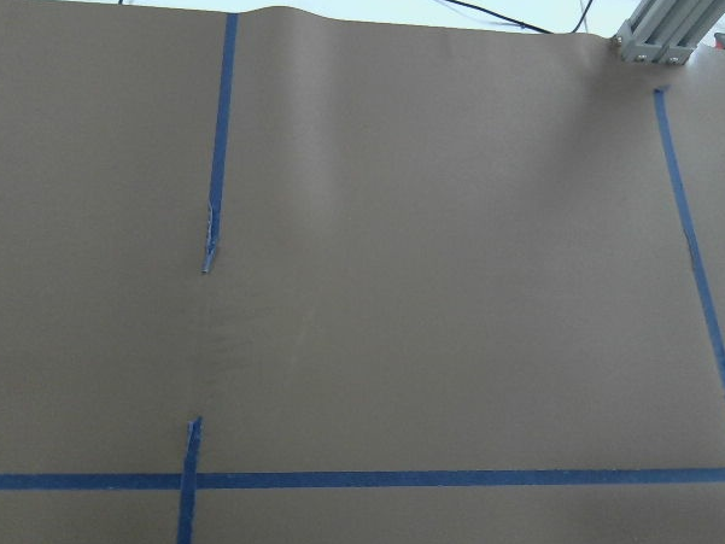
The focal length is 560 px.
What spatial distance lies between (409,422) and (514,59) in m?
0.347

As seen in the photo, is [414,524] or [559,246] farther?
[559,246]

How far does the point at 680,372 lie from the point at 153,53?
0.506 metres

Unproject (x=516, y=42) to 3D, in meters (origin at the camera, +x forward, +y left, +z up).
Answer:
(0.529, -0.146, 0.217)

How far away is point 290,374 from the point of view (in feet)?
1.315

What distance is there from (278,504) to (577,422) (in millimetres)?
219

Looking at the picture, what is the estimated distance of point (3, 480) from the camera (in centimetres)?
36.1

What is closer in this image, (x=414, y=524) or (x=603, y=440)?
(x=414, y=524)

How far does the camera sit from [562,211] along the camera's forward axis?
1.535ft

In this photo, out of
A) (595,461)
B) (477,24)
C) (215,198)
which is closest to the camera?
(595,461)

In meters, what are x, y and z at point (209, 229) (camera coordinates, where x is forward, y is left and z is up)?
(0.435, 0.118, 0.033)

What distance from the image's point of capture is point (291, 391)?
397 mm

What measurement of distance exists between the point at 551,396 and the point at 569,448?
0.038 metres

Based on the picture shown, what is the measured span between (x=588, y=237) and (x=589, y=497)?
0.663ft

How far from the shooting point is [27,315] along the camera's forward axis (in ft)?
1.312

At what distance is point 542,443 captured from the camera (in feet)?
1.308

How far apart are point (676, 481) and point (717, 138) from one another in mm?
313

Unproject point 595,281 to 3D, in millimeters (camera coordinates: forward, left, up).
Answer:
(448, -187, -8)

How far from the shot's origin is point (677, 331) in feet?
1.440

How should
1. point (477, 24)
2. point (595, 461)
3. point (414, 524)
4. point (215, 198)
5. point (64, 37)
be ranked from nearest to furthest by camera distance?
point (414, 524), point (595, 461), point (215, 198), point (64, 37), point (477, 24)

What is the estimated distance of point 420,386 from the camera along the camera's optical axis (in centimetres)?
40.6

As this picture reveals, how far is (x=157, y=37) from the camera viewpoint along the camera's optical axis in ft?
1.623

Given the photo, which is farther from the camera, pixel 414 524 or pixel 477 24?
pixel 477 24
